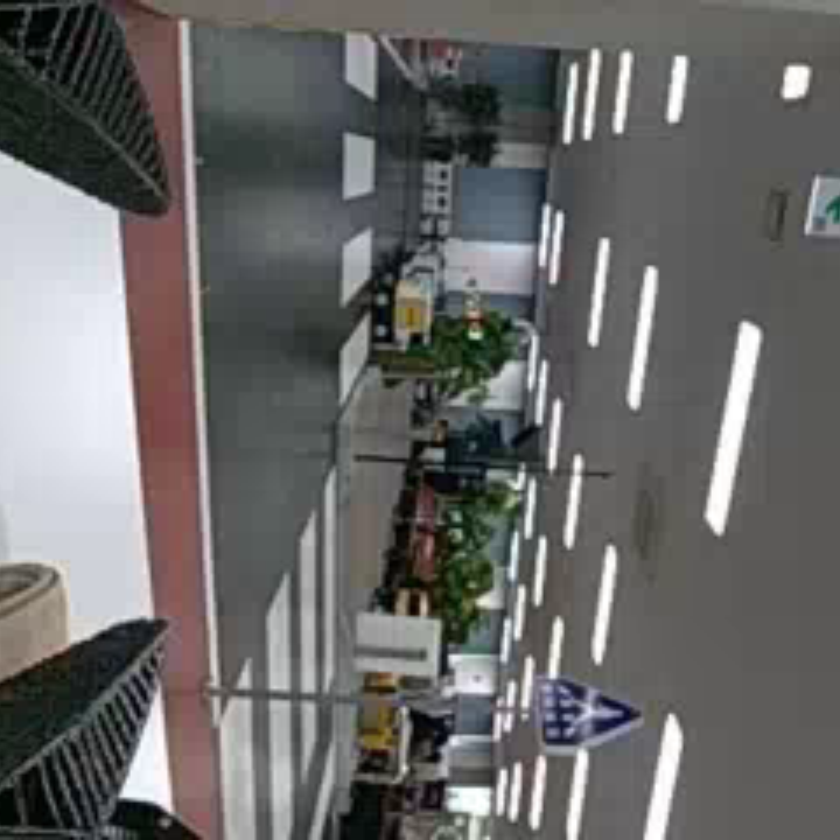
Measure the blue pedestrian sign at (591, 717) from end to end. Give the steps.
Real size ~ 48.7 cm
Endpoints: (537, 717), (638, 717)
Size in the image = 638 - 537 = 101 px
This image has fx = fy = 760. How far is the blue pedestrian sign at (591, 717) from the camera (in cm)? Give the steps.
Depth = focal length * real size / size in the image = 760 * 48.7 / 101 = 366.5 cm
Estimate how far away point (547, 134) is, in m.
12.719
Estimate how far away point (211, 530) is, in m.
3.500
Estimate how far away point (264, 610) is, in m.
4.603
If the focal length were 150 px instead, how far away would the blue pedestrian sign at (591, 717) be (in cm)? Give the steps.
Depth = focal length * real size / size in the image = 150 * 48.7 / 101 = 72.3 cm
